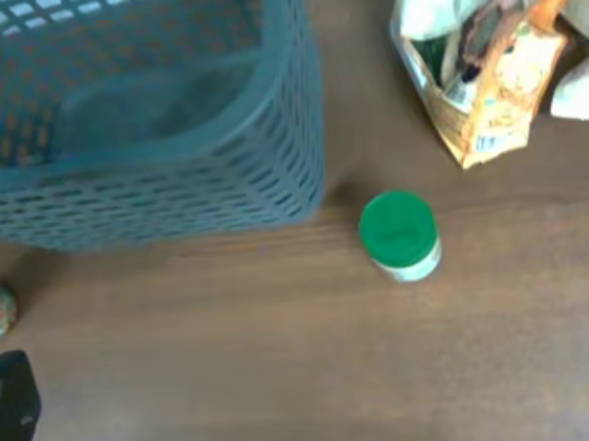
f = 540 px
Query: from the fingertips, is the green-lidded jar seen at (397, 223) under 80 cm away
Write 1 for yes and 0 for no.
Result: 1
